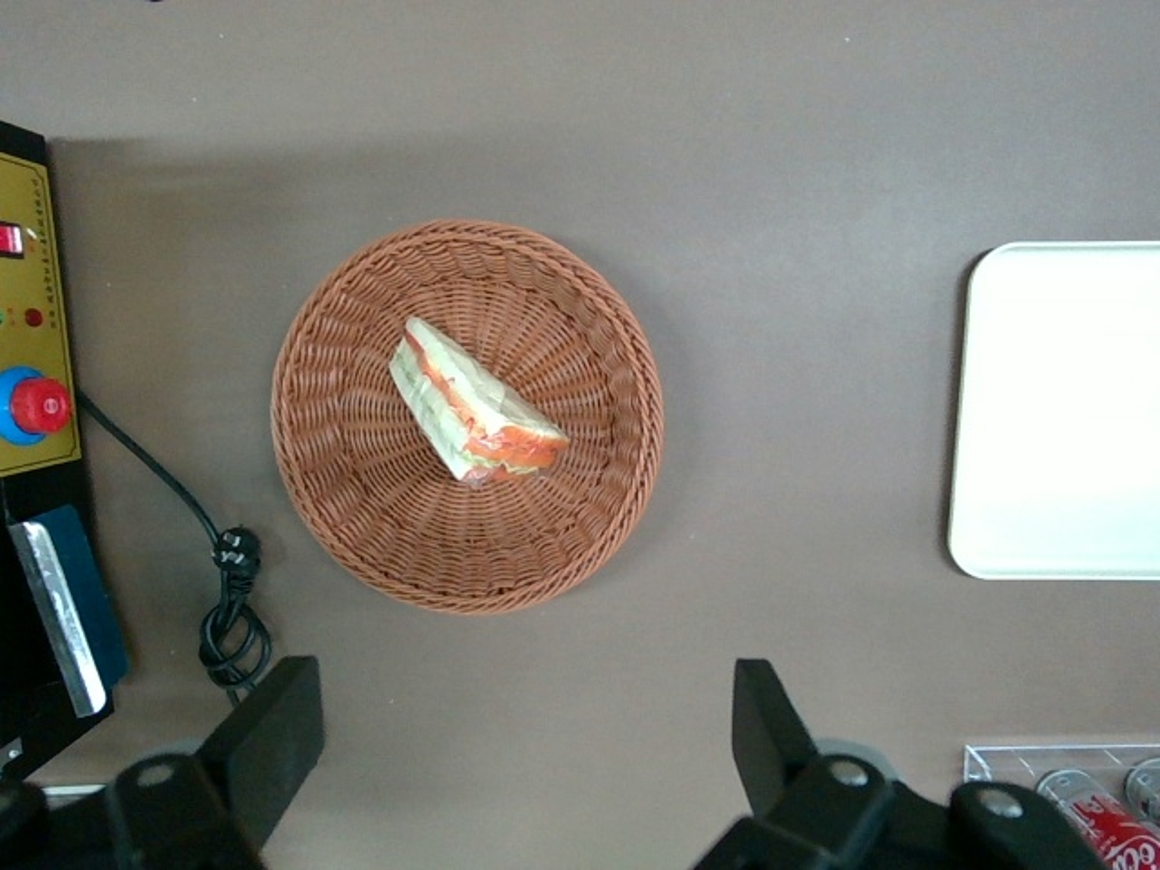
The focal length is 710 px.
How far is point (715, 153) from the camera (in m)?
0.537
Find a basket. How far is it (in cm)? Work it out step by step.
Location: (343, 328)
Endpoints: (270, 417), (662, 417)
Size in the image = 662 - 270 = 392 px
Actual size ≈ 29.2 cm
Depth = focal length * actual size / size in the image = 710 * 29.2 / 392 = 52.9 cm
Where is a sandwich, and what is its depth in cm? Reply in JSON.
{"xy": [473, 405], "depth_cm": 45.5}
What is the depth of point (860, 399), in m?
0.559
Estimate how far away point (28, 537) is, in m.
0.513
